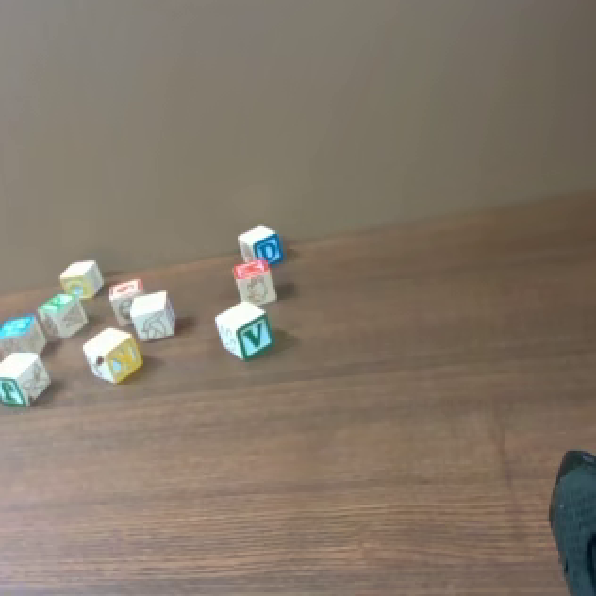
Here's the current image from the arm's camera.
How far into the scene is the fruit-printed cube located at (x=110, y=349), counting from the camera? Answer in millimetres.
Around 463mm.
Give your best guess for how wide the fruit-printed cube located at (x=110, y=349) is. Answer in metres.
Somewhere near 0.037m.
